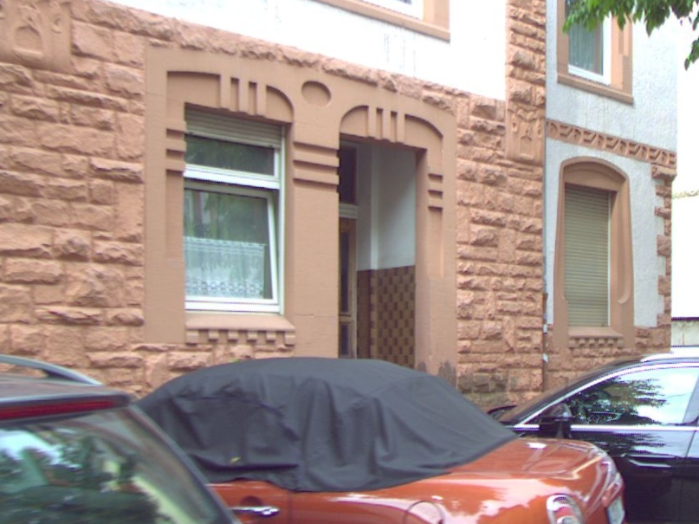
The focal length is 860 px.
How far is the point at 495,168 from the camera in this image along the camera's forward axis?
10600 mm

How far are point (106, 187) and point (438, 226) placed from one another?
13.0 ft

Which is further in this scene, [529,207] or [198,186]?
[529,207]

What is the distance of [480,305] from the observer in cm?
1038

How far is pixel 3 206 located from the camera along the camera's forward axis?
7.23 metres

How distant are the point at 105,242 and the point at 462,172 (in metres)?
4.46

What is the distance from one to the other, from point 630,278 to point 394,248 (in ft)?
13.4

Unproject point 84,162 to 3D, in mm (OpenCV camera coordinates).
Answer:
(-2298, -818, 7647)

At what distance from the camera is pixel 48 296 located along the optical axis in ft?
24.3

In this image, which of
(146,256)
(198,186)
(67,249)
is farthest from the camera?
(198,186)

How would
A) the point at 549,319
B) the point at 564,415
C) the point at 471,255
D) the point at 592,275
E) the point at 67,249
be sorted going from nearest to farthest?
the point at 564,415
the point at 67,249
the point at 471,255
the point at 549,319
the point at 592,275

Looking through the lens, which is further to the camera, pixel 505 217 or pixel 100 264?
pixel 505 217

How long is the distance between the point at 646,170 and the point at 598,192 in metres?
0.95

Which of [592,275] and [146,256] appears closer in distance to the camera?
[146,256]

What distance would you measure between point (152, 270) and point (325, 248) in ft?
6.34

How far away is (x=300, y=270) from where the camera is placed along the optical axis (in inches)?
352

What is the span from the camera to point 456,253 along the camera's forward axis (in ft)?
33.5

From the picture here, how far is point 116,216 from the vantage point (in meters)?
7.81

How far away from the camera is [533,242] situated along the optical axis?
10996 millimetres

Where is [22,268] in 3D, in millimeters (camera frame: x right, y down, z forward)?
(-2718, 64, 7243)

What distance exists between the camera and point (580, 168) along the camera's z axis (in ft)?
39.6

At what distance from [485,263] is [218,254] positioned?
3399 millimetres

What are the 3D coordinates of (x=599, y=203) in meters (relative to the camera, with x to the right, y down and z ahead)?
(3.63, -0.81, 12.53)
